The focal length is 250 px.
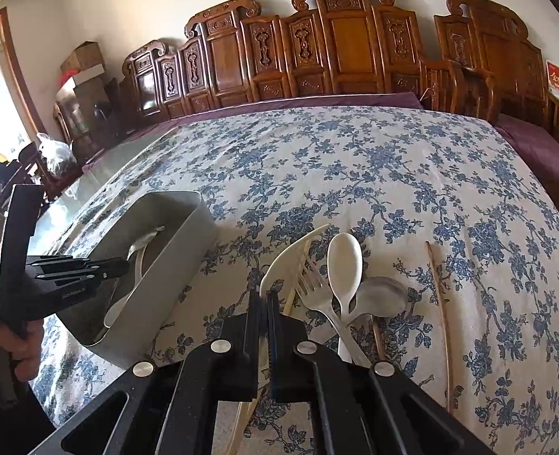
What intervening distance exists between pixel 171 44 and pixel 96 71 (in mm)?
758

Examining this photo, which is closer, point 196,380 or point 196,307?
point 196,380

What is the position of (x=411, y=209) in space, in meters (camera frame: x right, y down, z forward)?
(0.157, -0.022, 0.265)

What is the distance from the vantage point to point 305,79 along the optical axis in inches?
44.02

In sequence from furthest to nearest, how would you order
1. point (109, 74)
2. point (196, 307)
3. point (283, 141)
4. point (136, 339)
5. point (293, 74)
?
point (109, 74)
point (293, 74)
point (283, 141)
point (196, 307)
point (136, 339)

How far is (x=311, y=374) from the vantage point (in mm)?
69

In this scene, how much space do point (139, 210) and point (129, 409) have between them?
12.30 inches

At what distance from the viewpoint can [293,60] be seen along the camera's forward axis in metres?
1.079

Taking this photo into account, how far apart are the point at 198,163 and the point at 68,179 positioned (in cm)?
165.9

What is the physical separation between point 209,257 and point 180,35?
5.537ft

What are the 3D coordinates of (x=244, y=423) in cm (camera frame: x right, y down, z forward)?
(-2.3, 14.2, 13.7)

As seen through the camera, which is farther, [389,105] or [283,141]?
[389,105]

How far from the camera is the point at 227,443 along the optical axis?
12.6 cm

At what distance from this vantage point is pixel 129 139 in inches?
56.42

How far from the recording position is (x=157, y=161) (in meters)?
0.552

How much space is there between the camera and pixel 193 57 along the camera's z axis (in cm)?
123.1

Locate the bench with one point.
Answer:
(455,92)

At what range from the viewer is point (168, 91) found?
141.3cm
